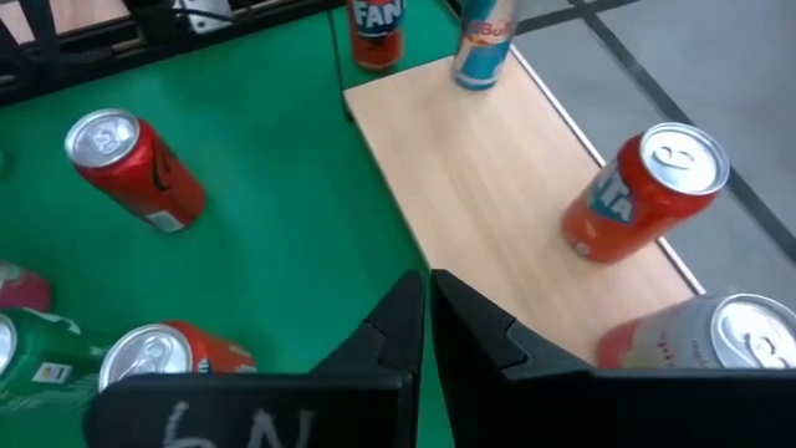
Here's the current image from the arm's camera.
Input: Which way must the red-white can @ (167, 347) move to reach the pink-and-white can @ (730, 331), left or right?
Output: Right
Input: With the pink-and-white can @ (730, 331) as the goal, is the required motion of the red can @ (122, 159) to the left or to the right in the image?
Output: Right
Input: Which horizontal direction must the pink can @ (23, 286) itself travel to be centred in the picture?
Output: Right
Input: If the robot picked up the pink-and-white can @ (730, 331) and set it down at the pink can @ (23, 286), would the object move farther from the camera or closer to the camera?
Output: Farther
